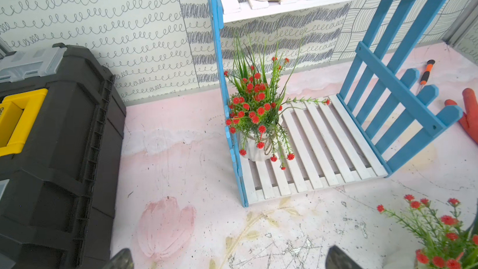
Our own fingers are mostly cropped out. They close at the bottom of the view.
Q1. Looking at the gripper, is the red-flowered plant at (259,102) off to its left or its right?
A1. Right, judging by the image.

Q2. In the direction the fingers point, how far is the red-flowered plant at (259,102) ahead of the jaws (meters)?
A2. About 0.205 m, forward only.

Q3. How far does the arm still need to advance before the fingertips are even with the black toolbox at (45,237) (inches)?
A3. About 3.7 in, forward only.

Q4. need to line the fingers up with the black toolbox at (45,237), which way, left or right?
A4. Left, no doubt.

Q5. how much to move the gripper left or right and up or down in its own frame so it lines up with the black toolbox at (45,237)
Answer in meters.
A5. You'd move 0.211 m to the left and 0.098 m down.

